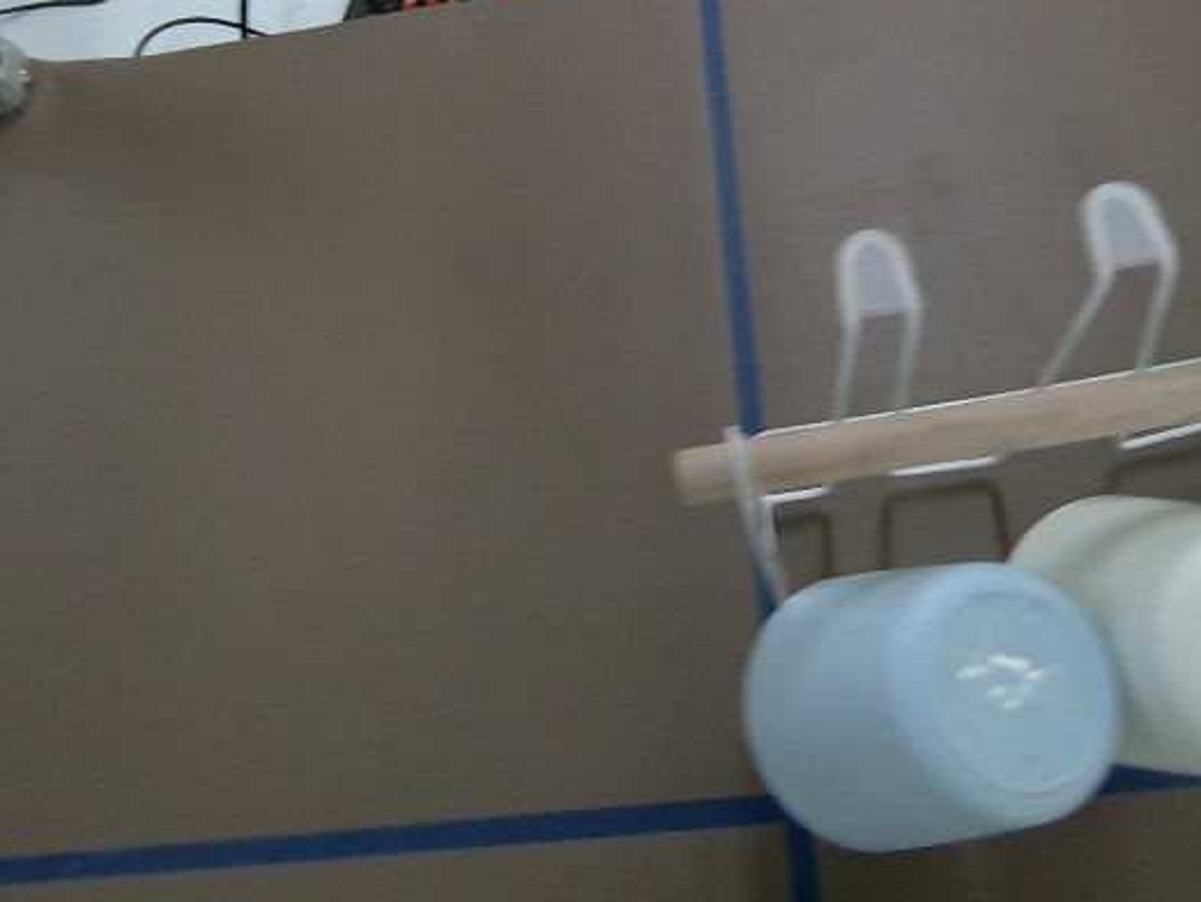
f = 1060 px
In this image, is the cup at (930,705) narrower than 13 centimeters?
Yes.
